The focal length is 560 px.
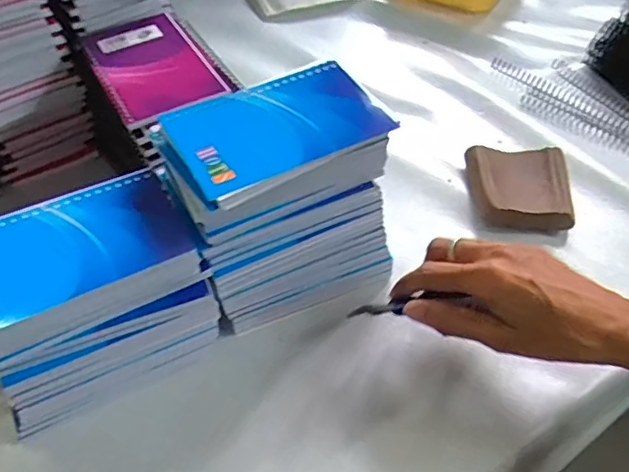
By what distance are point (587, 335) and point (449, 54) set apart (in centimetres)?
44.4

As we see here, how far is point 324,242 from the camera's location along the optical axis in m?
0.398

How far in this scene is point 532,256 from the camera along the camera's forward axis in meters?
0.343

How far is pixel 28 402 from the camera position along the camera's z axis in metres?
0.346

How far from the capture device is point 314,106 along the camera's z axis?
0.361 meters

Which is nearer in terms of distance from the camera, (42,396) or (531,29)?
(42,396)

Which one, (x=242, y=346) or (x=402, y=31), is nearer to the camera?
(x=242, y=346)

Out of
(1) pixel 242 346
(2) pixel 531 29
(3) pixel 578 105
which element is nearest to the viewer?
(1) pixel 242 346

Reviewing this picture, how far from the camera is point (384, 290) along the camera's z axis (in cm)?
44.4

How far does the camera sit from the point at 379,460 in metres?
0.356

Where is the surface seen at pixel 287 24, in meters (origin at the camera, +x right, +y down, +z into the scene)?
(-0.032, -0.257, 0.688)

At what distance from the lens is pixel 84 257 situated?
1.054ft

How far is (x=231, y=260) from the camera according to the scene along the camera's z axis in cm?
36.6

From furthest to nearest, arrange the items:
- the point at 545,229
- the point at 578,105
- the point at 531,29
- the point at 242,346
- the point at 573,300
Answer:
1. the point at 531,29
2. the point at 578,105
3. the point at 545,229
4. the point at 242,346
5. the point at 573,300

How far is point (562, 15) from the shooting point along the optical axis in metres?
0.716

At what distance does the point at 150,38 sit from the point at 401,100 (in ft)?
0.899

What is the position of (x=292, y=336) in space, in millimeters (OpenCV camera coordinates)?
(-16, 75, 419)

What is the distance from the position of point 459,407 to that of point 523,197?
0.196 m

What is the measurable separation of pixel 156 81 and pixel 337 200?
17.0 centimetres

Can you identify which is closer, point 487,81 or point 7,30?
point 7,30

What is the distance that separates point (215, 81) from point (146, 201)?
129 millimetres

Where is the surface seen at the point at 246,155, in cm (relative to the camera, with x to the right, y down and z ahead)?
(-4.0, -4.8, 33.3)

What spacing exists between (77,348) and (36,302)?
49 millimetres
